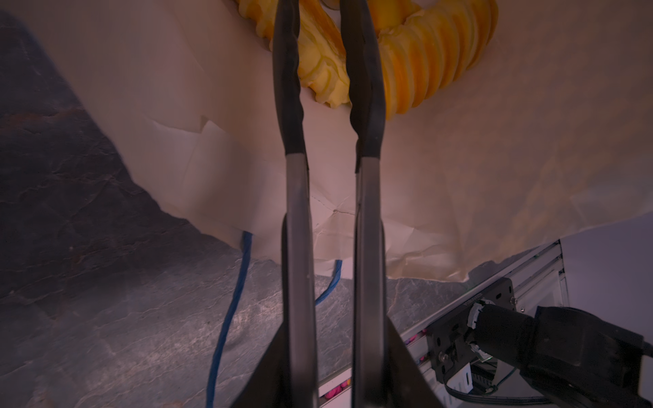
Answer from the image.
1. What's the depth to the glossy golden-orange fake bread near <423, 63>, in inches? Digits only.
7.3
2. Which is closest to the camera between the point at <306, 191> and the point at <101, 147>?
point at <306, 191>
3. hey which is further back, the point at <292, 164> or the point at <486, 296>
point at <486, 296>
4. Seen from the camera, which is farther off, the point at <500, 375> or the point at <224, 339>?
point at <500, 375>
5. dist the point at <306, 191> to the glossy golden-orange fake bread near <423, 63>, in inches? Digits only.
6.7
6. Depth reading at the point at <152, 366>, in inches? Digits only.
6.6
